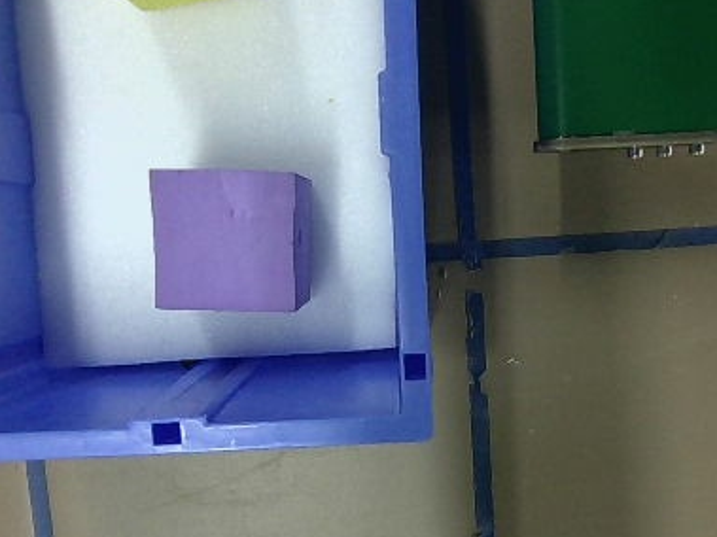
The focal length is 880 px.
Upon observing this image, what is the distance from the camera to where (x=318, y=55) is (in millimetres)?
428

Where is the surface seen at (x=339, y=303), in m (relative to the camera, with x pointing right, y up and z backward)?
(-0.009, -0.017, -0.431)

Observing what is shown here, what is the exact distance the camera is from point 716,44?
0.377m

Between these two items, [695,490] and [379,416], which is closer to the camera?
[379,416]

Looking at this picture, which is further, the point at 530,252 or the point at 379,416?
the point at 530,252

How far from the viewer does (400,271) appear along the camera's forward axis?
34.9cm

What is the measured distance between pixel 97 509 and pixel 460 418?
0.666 feet

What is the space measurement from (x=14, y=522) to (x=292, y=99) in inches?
10.79

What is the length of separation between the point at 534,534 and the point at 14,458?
26.7 cm

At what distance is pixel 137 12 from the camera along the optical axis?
1.421 ft

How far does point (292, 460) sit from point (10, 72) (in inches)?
9.16

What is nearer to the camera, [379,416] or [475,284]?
[379,416]

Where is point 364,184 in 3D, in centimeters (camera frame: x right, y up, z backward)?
(0.3, 4.0, -42.8)

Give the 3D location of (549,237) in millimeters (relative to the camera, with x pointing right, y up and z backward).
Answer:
(100, 17, -455)

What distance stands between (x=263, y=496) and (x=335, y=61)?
23.1 centimetres

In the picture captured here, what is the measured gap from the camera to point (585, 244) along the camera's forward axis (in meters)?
0.454

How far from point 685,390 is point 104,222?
1.019ft

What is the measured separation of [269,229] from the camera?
37.9 cm

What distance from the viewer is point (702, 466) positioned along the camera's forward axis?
45.8cm

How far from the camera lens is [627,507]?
1.520 feet

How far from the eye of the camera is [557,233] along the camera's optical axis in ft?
1.490
